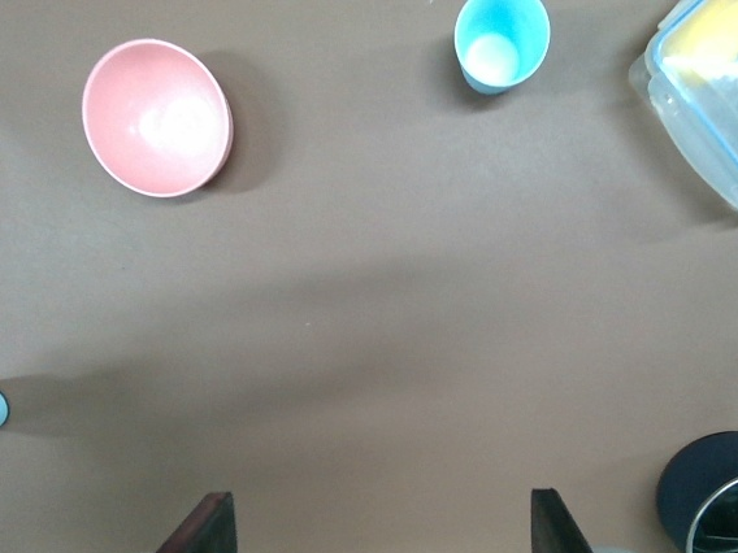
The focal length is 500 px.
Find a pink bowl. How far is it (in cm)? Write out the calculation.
Position in the image: (156, 117)
Opposite edges: (98, 161), (212, 76)
Apparent span = √((212 − 98)² + (161 − 76)²) = 142 px
Physical span ≈ 13.4 cm
Depth = focal length × physical span / apparent span = 500 × 13.4 / 142 = 47.2 cm
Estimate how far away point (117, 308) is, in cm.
54.7
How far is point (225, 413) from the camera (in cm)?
56.9
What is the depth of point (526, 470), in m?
0.571
